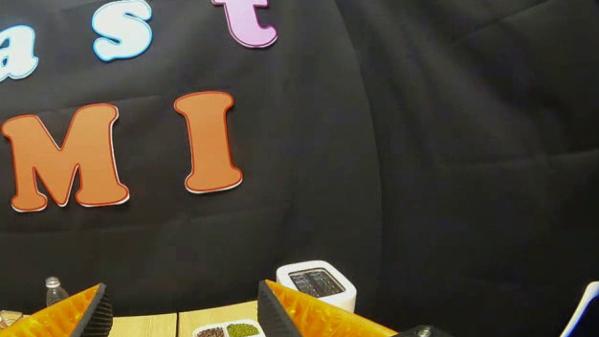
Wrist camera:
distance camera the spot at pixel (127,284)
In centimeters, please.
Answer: about 73.4 cm
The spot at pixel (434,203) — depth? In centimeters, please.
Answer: about 87.7 cm
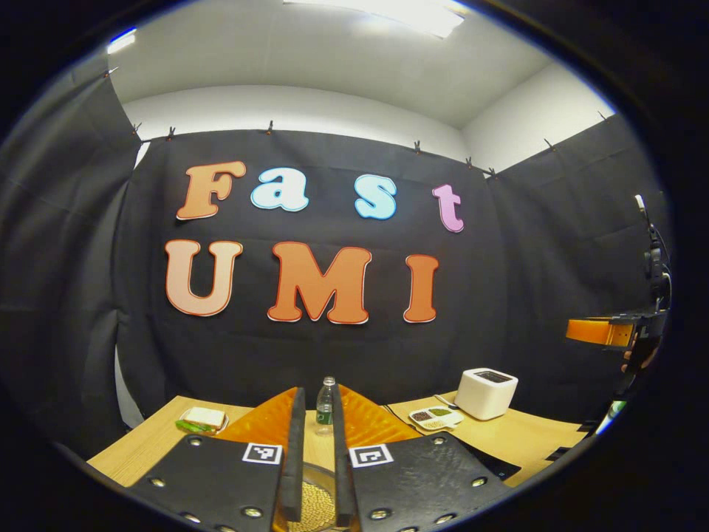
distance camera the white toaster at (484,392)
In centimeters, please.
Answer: about 54.7 cm
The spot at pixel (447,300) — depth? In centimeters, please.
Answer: about 93.4 cm
